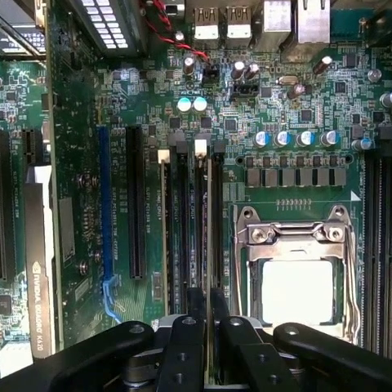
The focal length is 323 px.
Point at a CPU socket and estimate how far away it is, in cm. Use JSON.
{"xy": [294, 286], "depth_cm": 19.2}
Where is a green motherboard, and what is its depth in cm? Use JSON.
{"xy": [82, 204], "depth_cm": 15.5}
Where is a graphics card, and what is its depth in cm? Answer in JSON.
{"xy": [38, 254], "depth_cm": 12.8}
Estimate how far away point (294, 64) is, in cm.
19.2
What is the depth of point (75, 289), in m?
0.14
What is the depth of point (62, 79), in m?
0.13
